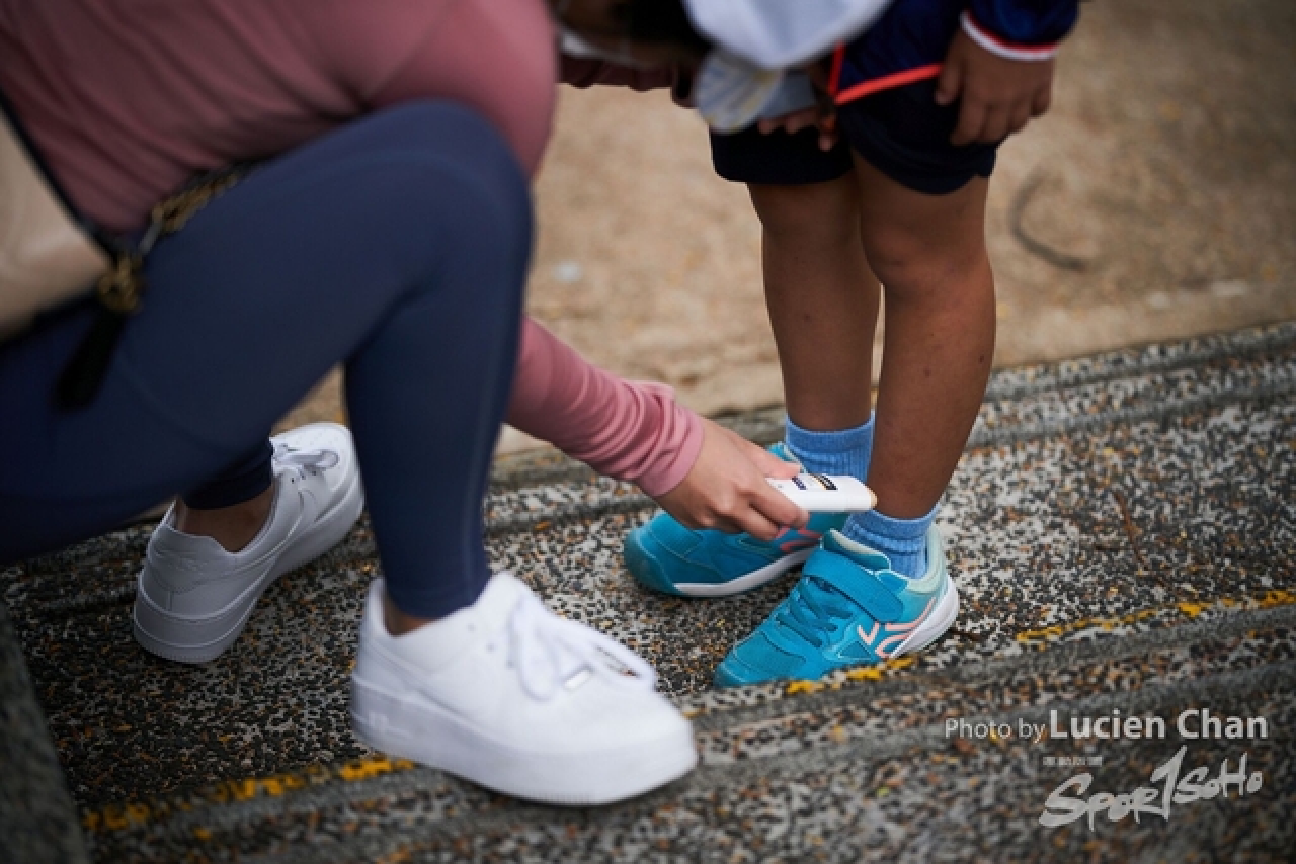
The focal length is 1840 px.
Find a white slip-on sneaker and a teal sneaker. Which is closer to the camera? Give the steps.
White slip-on sneaker: at (517, 703), depth ≈ 120.9 cm
Teal sneaker: at (845, 616), depth ≈ 144.2 cm
Depths: 120.9 < 144.2
Closer to the camera: white slip-on sneaker
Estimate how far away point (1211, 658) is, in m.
1.322
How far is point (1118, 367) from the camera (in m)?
1.807
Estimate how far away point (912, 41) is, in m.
1.232
